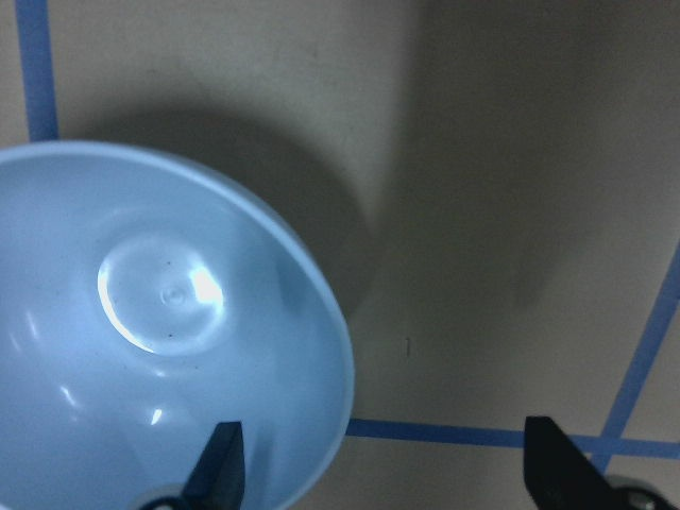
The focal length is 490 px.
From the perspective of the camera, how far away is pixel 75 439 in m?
0.176

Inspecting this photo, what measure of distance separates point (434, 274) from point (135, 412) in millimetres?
126

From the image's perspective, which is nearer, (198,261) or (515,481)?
(198,261)

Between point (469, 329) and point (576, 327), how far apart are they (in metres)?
0.044

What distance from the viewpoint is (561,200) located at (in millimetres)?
179

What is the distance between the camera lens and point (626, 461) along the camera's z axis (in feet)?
0.751

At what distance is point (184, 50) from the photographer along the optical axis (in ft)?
0.518

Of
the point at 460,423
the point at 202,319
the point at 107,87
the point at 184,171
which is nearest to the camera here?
the point at 184,171

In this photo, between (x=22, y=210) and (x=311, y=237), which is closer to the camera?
(x=22, y=210)

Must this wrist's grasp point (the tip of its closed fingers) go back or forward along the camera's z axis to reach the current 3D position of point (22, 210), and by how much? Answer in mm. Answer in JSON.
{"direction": "back", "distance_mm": 18}

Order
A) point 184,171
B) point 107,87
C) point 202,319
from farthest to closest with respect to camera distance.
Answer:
point 202,319 > point 107,87 > point 184,171

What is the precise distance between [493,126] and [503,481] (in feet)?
0.547

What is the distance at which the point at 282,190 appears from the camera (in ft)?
0.579

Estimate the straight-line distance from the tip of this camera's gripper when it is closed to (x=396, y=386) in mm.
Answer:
51

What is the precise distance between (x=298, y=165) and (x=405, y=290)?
0.064 metres

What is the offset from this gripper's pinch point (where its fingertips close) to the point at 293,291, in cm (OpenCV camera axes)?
(-3.0, -4.5, 1.2)

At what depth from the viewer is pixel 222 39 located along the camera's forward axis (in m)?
0.157

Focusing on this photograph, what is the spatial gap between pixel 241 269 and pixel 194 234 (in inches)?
0.81

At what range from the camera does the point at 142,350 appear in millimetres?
190

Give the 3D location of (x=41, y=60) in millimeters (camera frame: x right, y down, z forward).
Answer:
(-98, -63, 158)

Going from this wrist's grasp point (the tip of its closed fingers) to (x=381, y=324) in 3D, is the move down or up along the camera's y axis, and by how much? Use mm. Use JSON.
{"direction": "up", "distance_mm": 30}

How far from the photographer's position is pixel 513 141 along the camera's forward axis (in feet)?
0.560

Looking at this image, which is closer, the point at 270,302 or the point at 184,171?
the point at 184,171

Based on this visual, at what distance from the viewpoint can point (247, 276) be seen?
179 mm

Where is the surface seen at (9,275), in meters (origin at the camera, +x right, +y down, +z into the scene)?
(-0.107, 0.007, 0.156)

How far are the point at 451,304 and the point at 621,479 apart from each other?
0.131 meters

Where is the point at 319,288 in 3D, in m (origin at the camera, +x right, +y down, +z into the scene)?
(-0.007, 0.010, 0.136)
